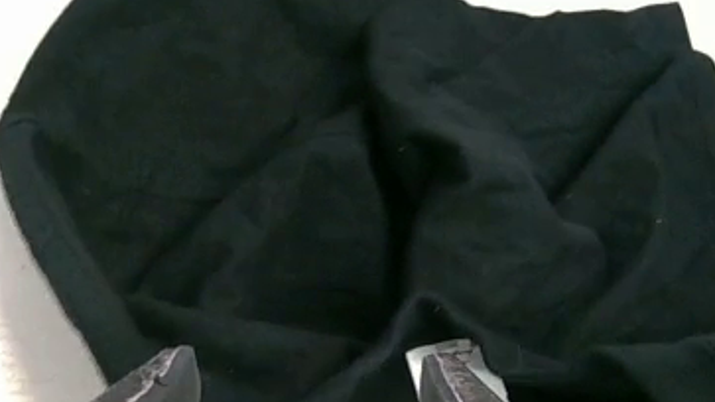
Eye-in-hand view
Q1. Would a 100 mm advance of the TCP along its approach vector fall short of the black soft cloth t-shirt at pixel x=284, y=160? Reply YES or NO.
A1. YES.

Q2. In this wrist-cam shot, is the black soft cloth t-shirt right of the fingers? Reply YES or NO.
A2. NO.

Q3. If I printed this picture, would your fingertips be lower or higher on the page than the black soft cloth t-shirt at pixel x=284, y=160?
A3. Lower.

